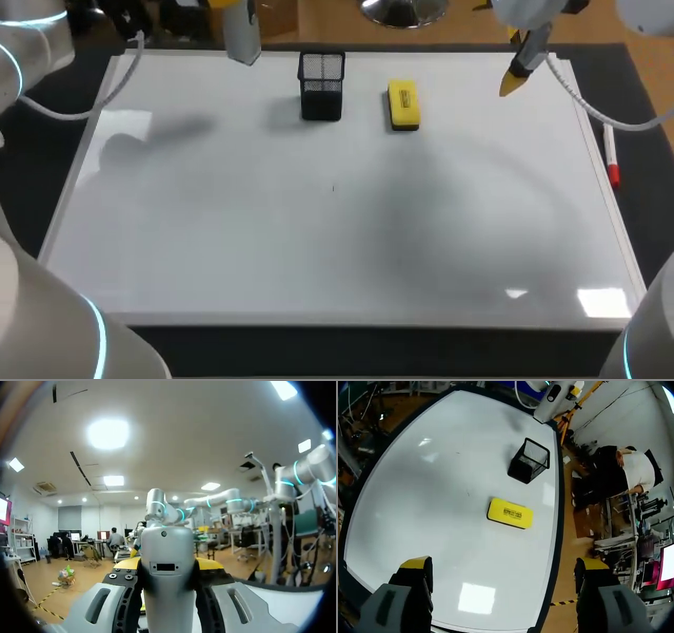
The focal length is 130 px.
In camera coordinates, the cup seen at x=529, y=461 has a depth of 0.285 m.
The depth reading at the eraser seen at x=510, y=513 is 0.299 m.
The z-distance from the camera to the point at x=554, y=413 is 0.273 m.
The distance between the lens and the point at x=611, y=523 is 1.660 m.
